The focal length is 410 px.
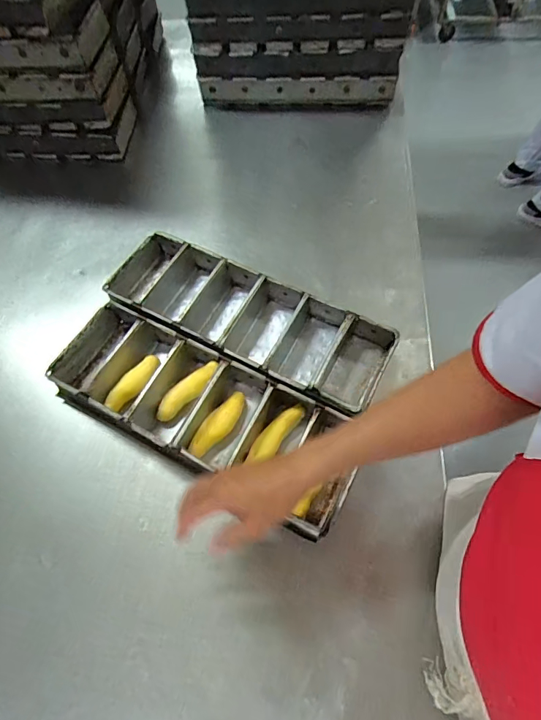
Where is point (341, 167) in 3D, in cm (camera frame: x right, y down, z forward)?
(15.0, -40.5, 87.3)

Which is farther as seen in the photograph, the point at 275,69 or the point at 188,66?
the point at 188,66

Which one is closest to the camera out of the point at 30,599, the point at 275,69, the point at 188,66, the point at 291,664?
the point at 291,664

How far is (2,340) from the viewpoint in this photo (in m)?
0.742

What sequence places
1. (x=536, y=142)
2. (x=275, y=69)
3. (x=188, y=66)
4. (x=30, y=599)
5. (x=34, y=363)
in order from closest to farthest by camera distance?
(x=30, y=599) → (x=34, y=363) → (x=275, y=69) → (x=188, y=66) → (x=536, y=142)

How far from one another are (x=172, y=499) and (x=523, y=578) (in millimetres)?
441

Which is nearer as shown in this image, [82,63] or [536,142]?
[82,63]

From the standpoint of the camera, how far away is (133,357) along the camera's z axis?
672 millimetres

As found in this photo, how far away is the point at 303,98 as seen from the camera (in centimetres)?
96.2

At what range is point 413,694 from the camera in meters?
0.480

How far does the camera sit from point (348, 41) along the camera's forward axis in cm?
87.2

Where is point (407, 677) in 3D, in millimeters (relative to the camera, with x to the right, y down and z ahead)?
(161, 372, 486)

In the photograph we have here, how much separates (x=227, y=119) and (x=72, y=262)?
478mm

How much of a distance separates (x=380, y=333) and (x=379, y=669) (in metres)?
0.447

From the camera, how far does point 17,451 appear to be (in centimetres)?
66.0

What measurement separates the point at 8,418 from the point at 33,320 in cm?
19.0

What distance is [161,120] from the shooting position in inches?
43.56

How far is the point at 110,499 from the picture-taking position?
1.987 ft

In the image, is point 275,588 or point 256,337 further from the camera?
point 256,337

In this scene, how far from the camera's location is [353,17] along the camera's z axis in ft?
2.764

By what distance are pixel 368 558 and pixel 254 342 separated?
0.375 meters

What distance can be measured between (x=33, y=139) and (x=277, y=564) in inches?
39.89

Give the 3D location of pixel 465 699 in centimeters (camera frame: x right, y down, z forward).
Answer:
(17.0, 29.7, 36.2)
